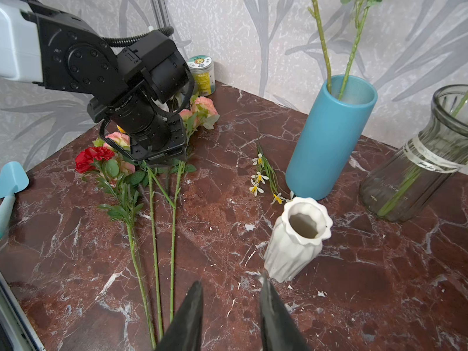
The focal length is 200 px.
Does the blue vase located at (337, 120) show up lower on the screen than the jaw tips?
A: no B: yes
A
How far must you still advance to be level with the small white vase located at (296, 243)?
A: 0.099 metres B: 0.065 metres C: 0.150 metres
A
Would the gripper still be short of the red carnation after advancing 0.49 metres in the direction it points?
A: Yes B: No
B
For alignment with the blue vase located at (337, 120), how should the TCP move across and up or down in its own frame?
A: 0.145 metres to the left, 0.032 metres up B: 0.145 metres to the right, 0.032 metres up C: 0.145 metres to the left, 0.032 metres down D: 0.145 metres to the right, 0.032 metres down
B
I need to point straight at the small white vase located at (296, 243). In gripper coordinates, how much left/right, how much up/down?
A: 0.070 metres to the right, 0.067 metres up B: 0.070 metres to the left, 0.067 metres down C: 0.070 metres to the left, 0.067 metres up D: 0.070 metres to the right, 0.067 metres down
D
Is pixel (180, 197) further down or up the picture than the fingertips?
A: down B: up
B
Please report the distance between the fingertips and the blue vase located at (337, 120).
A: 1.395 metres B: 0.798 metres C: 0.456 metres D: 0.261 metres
D
